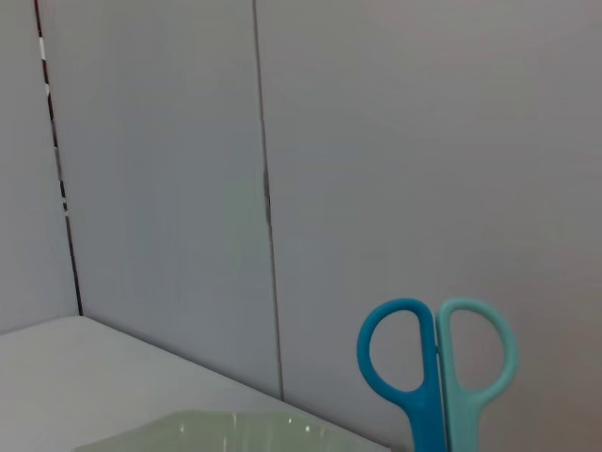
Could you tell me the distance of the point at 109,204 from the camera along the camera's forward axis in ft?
2.173

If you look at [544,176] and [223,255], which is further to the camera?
[223,255]

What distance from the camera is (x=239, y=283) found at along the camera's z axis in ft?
1.704

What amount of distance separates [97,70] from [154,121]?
11.5 cm

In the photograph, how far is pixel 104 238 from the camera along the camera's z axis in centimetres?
68.7

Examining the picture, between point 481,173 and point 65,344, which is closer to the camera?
point 481,173

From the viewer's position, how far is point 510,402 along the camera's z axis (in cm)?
35.0

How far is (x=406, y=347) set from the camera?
0.397 m

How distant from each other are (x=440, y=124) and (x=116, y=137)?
15.68 inches

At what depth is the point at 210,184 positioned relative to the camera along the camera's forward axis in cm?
52.0

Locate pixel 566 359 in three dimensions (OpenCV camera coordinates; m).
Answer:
(0.145, 0.074, 0.321)

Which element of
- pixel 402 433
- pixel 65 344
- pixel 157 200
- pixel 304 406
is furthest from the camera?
pixel 65 344

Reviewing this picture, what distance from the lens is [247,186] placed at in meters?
0.483

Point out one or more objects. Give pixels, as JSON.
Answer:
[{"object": "handles", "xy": [429, 395]}]

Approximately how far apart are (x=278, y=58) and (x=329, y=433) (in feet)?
0.878

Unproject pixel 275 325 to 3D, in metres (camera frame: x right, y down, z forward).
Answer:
(-0.028, 0.085, 0.496)

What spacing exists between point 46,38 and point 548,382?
654 mm

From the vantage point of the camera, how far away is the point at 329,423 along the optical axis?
18.44 inches
